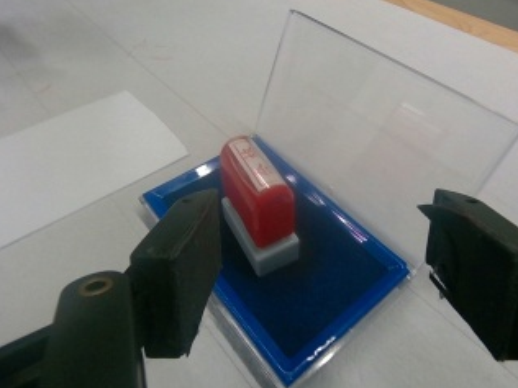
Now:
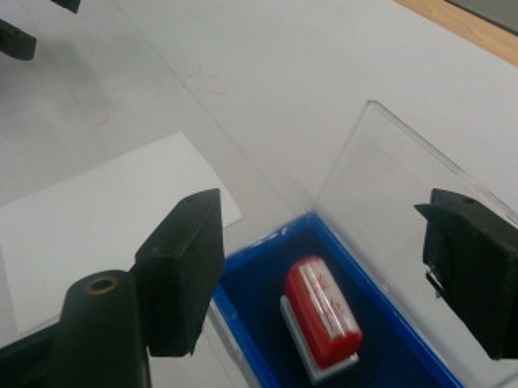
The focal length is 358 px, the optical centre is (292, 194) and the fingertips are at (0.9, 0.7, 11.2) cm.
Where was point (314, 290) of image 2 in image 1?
[243, 158]
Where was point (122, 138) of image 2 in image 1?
[65, 100]
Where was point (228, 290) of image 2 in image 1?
[166, 199]
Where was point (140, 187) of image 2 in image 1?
[84, 137]
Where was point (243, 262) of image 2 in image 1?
[185, 184]
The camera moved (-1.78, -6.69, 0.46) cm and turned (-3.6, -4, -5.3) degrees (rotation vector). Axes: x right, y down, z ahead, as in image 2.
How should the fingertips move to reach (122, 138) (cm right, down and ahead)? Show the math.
Same point in image 1: (65, 100)
Lens distortion: small
Corrected for the turn = (65, 100) rotated by (3.6, 4, 5.3) degrees = (105, 61)
Parallax in y = 61 − 138 = -77 px
Pixels from centre = 61 − 194 = -133 px
Depth = (focal length × move down − pixels from centre × move ahead) / parallax = (358 × (-6.69) − (-133) × 0.46) / (-77) = (-2395.02 − (-61.18)) / (-77) = -2333.84 / (-77) = 30.3 cm
Right of the camera ≈ -14.6 cm
Down from the camera ≈ -4.8 cm
From the fingertips = (right, down, depth) − fingertips = (-14.6, -4.8, 30.3) − (0.9, 0.7, 11.2) = (-15.5, -5.5, 19.1) cm
Between the fingers? no
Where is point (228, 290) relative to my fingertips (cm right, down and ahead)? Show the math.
Same point in image 1: (166, 199)
Lens distortion: small
Corrected for the turn = (166, 199) rotated by (3.6, 4, 5.3) degrees = (194, 166)
Parallax in y = 166 − 290 = -124 px
Pixels from centre = 166 − 194 = -28 px
Depth = (focal length × move down − pixels from centre × move ahead) / parallax = (358 × (-6.69) − (-28) × 0.46) / (-124) = (-2395.02 − (-12.88)) / (-124) = -2382.14 / (-124) = 19.2 cm
Right of the camera = (x − centre x) × depth / focal length = (228 − 292) × 19.2 / 358 = -3.4 cm
Down from the camera = (y − centre y) × depth / focal length = (290 − 194) × 19.2 / 358 = 5.1 cm
From the fingertips = (right, down, depth) − fingertips = (-3.4, 5.1, 19.2) − (0.9, 0.7, 11.2) = (-4.3, 4.4, 8.0) cm
Between the fingers? no
